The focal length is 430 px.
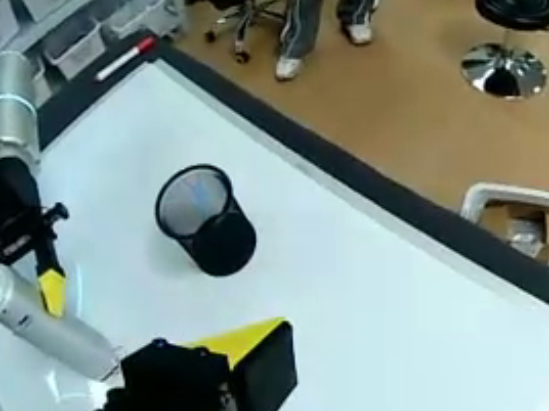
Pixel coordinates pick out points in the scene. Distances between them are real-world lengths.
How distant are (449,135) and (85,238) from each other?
1.32 meters

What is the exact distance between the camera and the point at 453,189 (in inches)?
53.39

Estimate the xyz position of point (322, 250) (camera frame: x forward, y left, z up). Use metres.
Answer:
(0.479, -0.053, -0.050)

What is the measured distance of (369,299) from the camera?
43.3 cm

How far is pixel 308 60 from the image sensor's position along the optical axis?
1.90m

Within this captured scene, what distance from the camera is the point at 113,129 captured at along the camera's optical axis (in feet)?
2.30

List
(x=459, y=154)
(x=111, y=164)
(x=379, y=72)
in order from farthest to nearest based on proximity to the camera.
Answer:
(x=379, y=72) → (x=459, y=154) → (x=111, y=164)

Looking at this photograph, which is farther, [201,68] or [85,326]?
[201,68]

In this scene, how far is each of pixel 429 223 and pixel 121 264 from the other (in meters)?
0.39

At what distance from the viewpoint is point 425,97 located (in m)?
1.61

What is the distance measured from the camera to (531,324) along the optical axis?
1.200ft

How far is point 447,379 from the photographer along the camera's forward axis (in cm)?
36.7

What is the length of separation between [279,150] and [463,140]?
1122mm

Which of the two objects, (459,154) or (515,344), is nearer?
(515,344)

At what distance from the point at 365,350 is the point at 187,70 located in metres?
0.56

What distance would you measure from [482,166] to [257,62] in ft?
3.77

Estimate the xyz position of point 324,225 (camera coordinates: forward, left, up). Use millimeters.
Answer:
(495, -57, -23)

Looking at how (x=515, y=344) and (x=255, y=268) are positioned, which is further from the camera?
(x=255, y=268)

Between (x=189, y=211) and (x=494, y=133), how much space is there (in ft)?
4.39

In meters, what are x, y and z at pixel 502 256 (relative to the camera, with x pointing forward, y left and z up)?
(0.417, -0.243, -0.059)

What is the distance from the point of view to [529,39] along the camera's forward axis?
5.457ft

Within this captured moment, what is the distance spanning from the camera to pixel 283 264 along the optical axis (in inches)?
19.04

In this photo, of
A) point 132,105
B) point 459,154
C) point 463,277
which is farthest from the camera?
point 459,154
